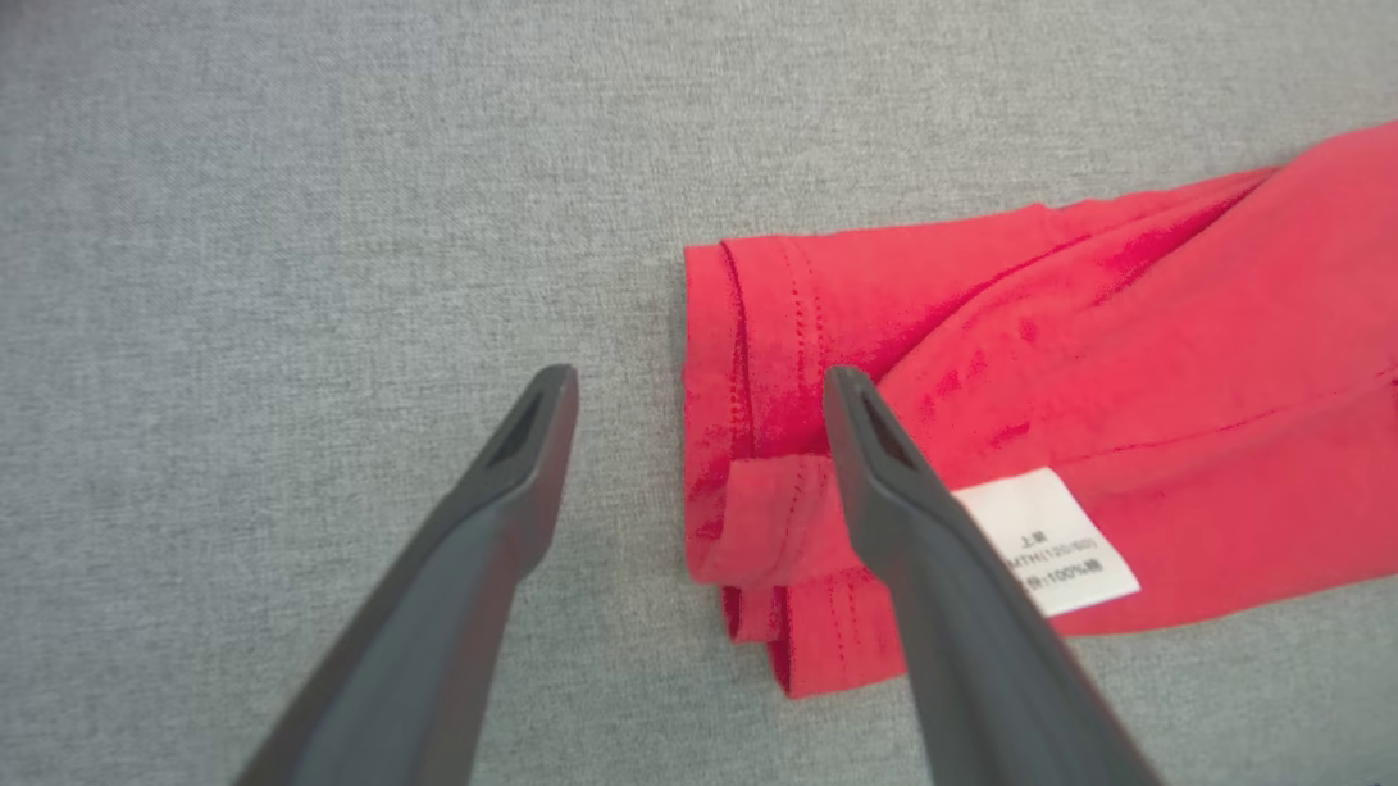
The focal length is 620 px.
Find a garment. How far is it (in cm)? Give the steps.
Location: (1215, 341)
Endpoints: (1072, 205), (1148, 628)
Size in the image = sqrt((1148 - 1072)**2 + (628 - 205)**2) = 430 px
Real size ~ 11.6 cm
Depth = focal length * real size / size in the image = 620 * 11.6 / 430 = 16.7 cm
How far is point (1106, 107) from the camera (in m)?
0.193
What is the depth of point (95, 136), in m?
0.156
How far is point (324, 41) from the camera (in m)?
0.168
